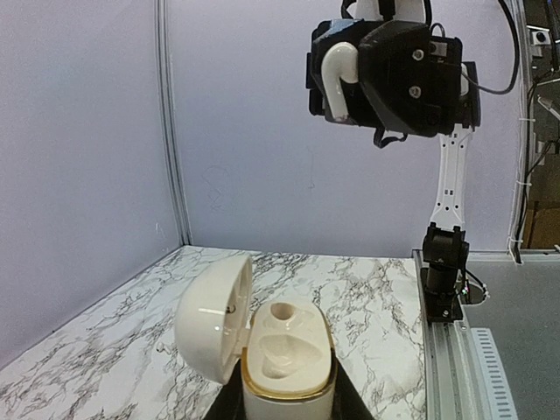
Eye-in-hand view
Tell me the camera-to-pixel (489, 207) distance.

25.1 inches

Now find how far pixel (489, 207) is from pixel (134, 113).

39.7 inches

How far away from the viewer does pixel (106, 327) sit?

19.9 inches

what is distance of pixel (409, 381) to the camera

13.5 inches

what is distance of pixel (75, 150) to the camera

22.6 inches

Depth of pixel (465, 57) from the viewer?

21.6 inches

